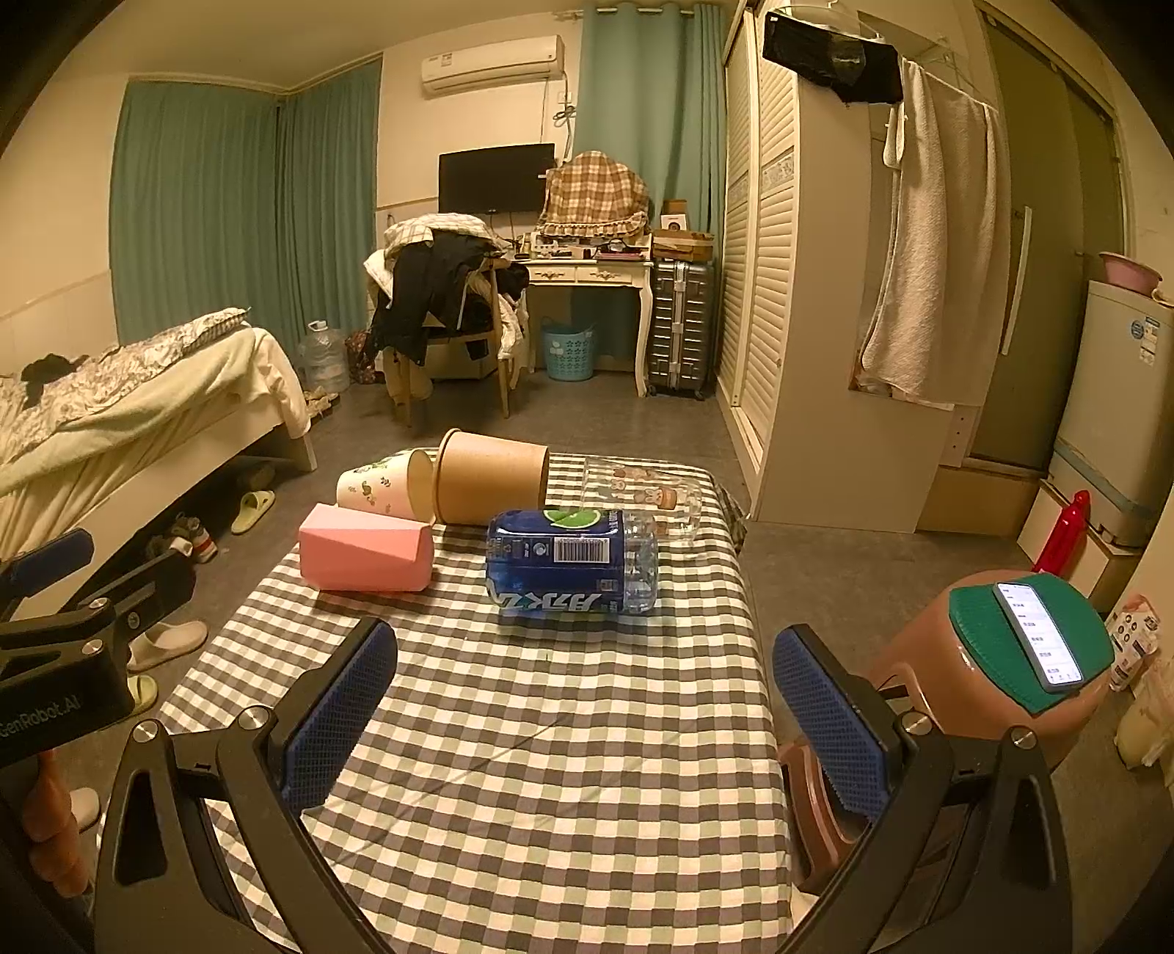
**would the brown paper cup @ (483,475) be more than 4cm across**
Yep.

**Depth of the brown paper cup @ (483,475) from the viewer? A rough figure will do.**
36cm.

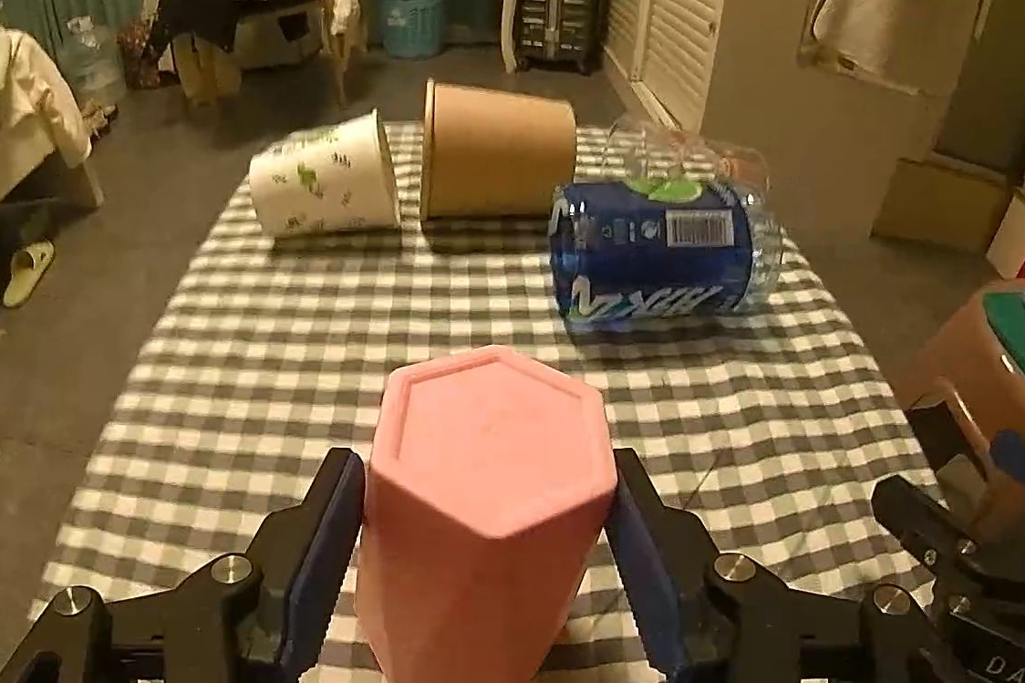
**Depth of the pink hexagonal cup @ (492,478) from the viewer? A rough figure will do.**
10cm.

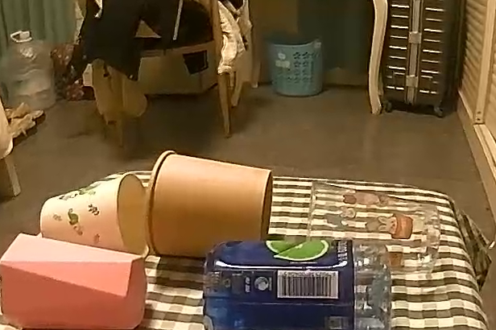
**Depth of the brown paper cup @ (202,203) from the viewer? A rough figure will do.**
36cm.

